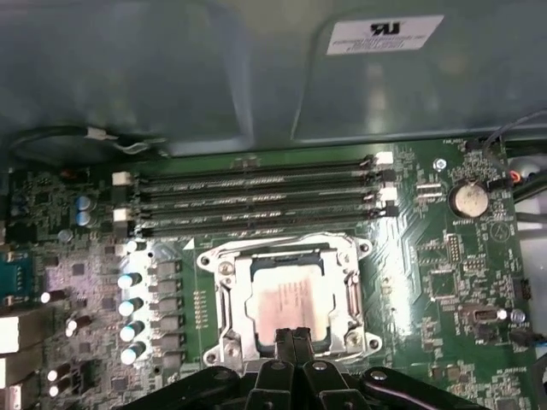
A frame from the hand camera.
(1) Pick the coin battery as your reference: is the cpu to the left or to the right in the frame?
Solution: Left.
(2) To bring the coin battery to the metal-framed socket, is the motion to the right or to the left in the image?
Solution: Left.
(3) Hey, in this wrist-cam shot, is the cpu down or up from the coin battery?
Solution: Down.
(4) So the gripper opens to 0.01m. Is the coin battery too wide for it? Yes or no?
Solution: Yes.
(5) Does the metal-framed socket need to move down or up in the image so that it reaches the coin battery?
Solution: Up.
